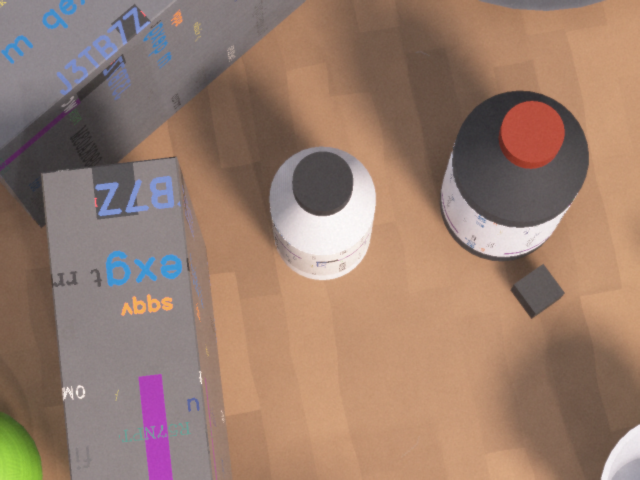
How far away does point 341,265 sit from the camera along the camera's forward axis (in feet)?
3.198

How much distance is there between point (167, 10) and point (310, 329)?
0.718 feet

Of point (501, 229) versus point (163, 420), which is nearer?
point (163, 420)

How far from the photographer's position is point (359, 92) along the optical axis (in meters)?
1.029

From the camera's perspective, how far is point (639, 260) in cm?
101.1

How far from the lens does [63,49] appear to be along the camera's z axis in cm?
86.2

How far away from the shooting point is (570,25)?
1037 millimetres

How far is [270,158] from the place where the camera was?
1022 mm

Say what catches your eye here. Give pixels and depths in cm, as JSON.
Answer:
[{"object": "bottle", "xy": [512, 174], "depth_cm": 88.2}]

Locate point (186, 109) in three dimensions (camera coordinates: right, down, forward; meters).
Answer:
(-0.075, -0.074, 1.027)

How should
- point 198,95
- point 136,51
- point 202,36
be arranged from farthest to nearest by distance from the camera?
point 198,95 > point 202,36 > point 136,51

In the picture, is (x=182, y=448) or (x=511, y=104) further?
(x=511, y=104)

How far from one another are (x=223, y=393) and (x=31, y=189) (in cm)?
15.7

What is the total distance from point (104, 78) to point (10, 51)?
0.048 meters

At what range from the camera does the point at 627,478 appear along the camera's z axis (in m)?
0.984

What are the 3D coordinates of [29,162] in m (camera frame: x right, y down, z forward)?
(-0.144, -0.038, 0.901)

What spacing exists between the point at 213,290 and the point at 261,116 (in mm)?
103

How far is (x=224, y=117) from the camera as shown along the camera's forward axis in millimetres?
1026
